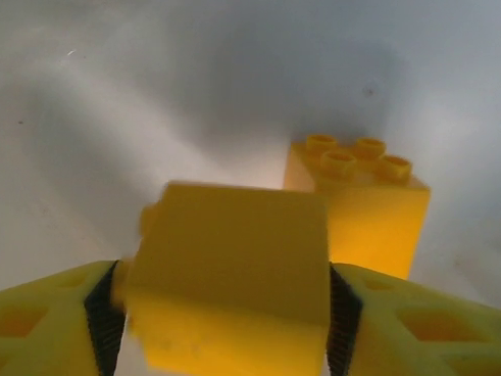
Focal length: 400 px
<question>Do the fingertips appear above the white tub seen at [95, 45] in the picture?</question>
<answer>no</answer>
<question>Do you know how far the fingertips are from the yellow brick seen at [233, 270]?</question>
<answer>0.014m</answer>
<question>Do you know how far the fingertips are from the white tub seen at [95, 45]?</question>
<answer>0.078m</answer>
